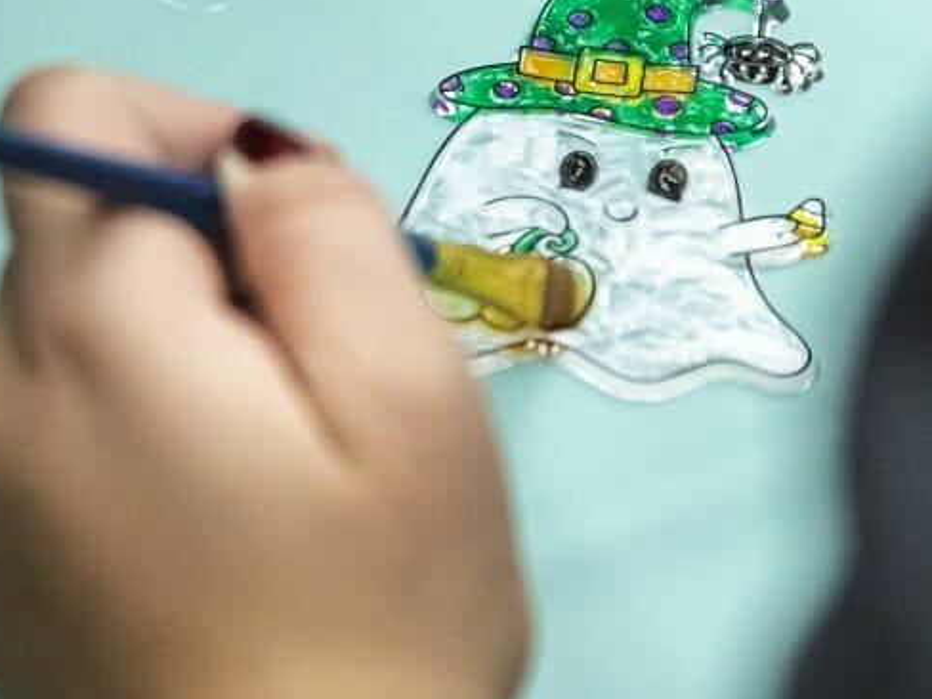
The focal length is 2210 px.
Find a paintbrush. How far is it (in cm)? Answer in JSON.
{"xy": [199, 209], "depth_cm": 41.1}
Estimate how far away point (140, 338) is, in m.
0.387
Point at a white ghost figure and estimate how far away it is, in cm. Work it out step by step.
Location: (625, 253)
Endpoints: (434, 163), (810, 350)
Apparent size = √((810 − 434)² + (350 − 163)²) = 420 px
Physical size ≈ 10.1 cm
Distance = focal length × physical size / apparent size = 2210 × 10.1 / 420 = 53.1 cm
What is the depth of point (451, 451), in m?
0.390
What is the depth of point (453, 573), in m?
0.389
